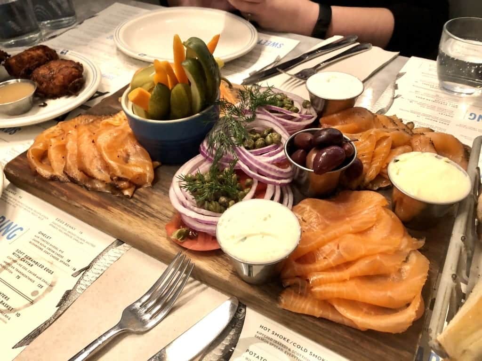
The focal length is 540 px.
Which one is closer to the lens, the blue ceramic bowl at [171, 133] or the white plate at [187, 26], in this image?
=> the blue ceramic bowl
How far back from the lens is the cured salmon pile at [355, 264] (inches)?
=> roughly 18.6in
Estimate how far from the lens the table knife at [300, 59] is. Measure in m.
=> roughly 0.736m
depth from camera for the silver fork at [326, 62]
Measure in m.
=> roughly 0.735m
